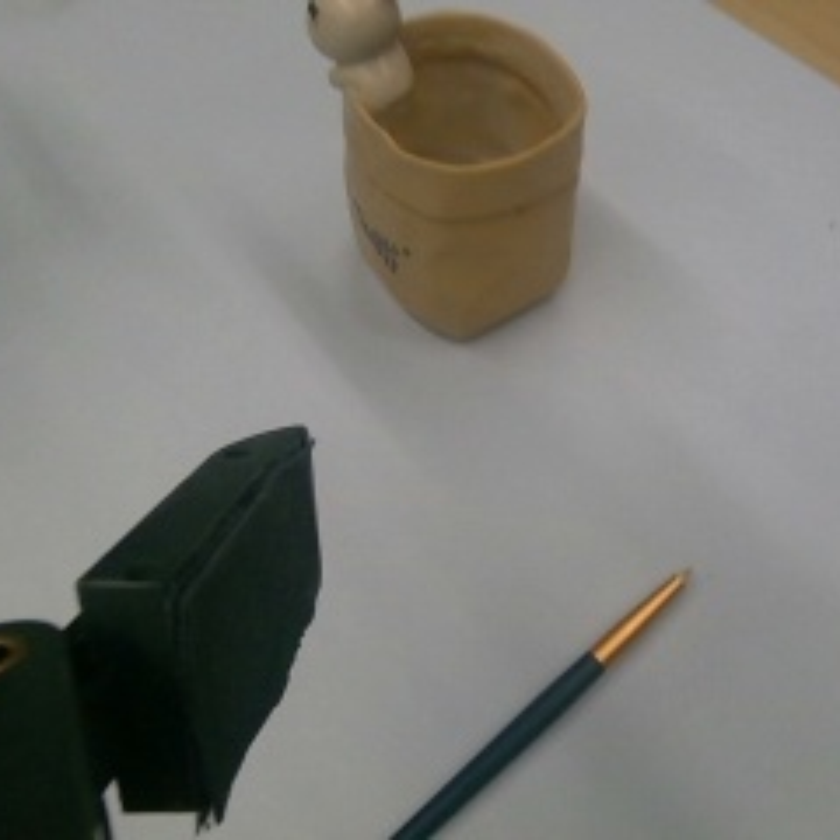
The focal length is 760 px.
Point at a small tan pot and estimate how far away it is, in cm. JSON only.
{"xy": [435, 239], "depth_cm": 23.1}
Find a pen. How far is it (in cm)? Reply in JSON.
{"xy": [554, 701], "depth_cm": 20.4}
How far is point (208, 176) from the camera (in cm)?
31.2
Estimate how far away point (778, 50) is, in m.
0.376
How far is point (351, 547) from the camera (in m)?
0.230
